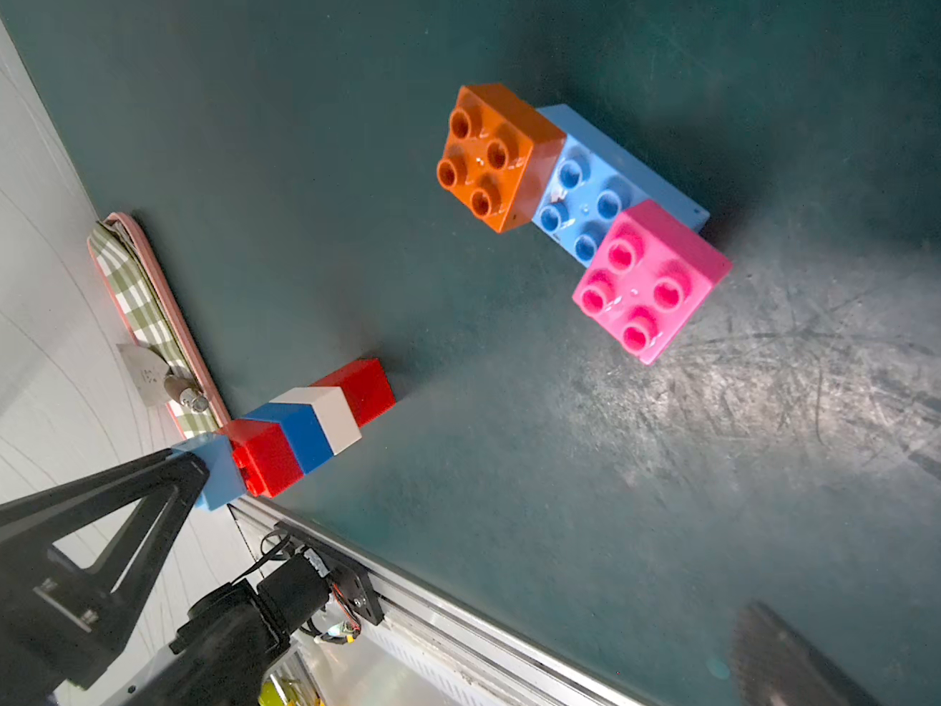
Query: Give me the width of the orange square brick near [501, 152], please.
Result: roughly 3.6 centimetres
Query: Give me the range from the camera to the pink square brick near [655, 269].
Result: roughly 13.5 centimetres
